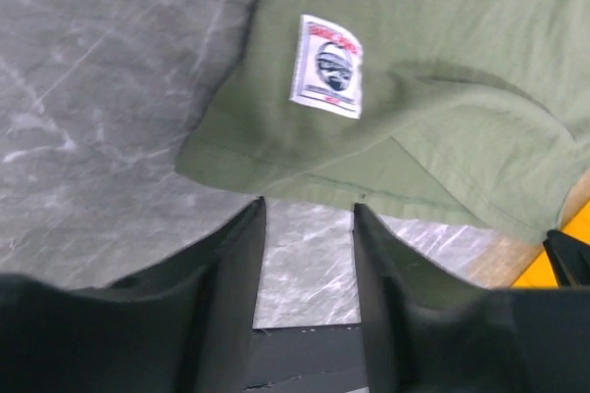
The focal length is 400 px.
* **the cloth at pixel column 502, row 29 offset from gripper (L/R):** 12.1 cm to the right
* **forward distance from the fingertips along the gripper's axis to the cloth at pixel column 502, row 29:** 15.5 cm
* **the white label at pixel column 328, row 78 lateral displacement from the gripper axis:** 0.6 cm to the right
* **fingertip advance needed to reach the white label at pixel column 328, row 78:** 6.5 cm
